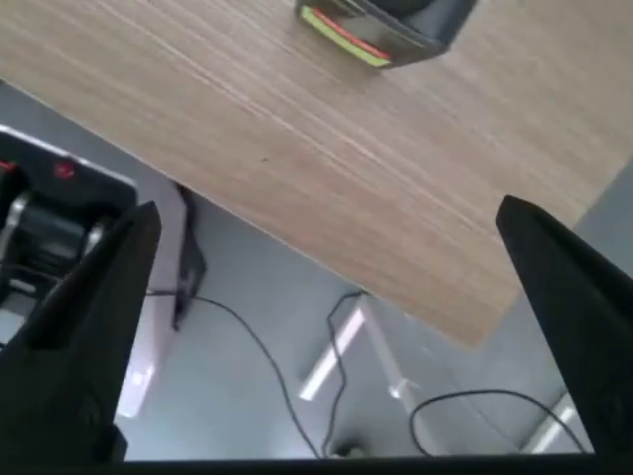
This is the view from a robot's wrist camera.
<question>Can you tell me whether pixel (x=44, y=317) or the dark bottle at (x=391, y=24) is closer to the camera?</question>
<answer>pixel (x=44, y=317)</answer>
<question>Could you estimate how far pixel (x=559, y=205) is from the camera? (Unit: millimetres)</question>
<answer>312 millimetres</answer>
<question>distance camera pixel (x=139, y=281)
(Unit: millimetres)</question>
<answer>104 millimetres</answer>
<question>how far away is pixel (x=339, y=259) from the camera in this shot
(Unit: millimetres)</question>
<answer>303 millimetres</answer>
